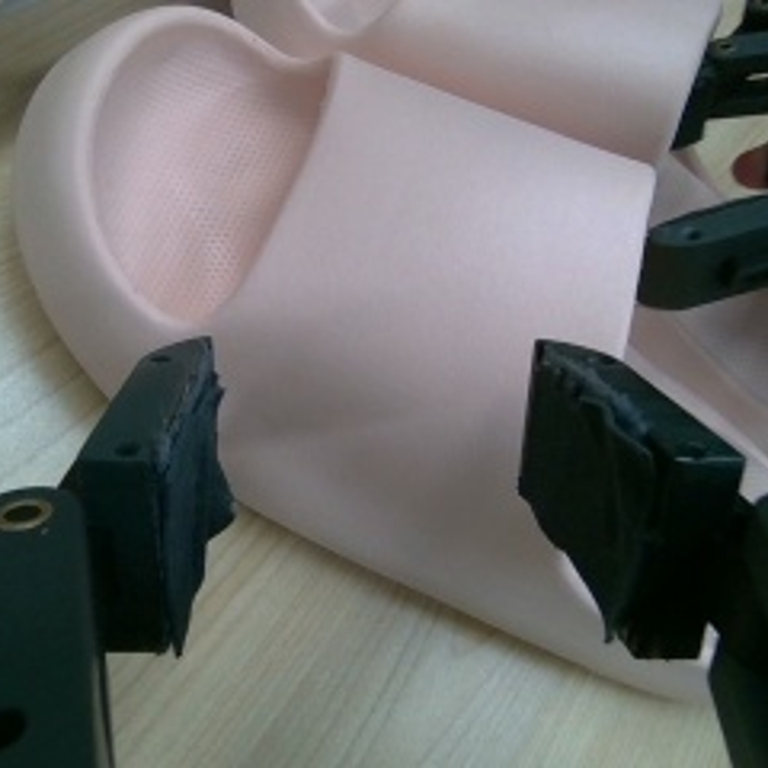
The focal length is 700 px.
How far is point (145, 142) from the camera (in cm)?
16.4
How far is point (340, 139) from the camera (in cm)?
15.7
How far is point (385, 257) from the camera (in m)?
0.148
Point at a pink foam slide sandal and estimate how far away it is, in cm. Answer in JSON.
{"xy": [443, 222], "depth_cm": 15.1}
